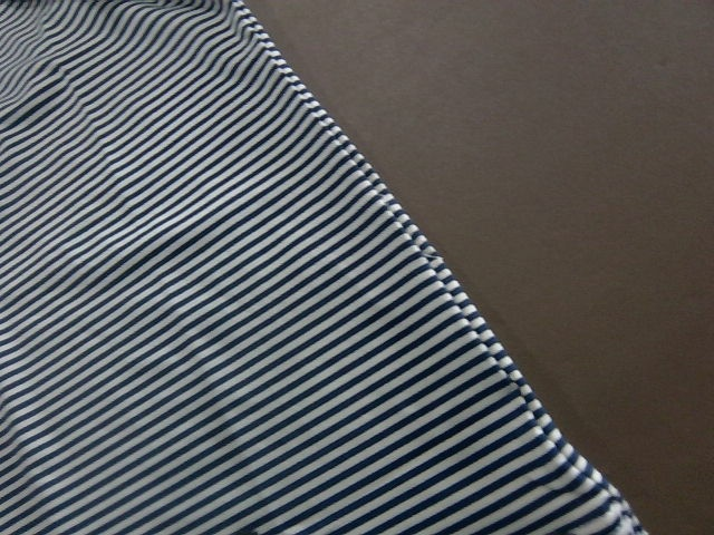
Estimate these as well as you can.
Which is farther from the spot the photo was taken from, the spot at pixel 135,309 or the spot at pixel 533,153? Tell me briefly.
The spot at pixel 135,309, it's more distant.
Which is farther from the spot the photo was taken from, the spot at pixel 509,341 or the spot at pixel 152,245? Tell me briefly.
The spot at pixel 152,245, it's more distant.
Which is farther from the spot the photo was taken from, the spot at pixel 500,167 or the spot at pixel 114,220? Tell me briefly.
The spot at pixel 114,220, it's more distant.
